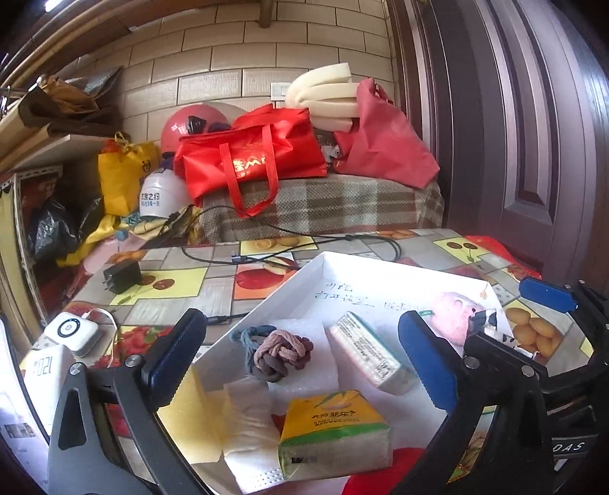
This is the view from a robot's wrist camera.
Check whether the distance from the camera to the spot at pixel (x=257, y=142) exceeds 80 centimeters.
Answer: No
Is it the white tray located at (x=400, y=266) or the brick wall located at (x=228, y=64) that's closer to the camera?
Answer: The white tray is nearer the lens.
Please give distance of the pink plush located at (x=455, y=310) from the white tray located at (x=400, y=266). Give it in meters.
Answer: Best guess: 0.106 meters.
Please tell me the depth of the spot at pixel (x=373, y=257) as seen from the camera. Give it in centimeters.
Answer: The depth is 43.2 centimeters.
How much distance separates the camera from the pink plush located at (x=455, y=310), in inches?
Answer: The pink plush located at (x=455, y=310) sits about 7.7 inches away.
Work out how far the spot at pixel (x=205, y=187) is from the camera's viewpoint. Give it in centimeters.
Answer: That's 54.0 centimeters.
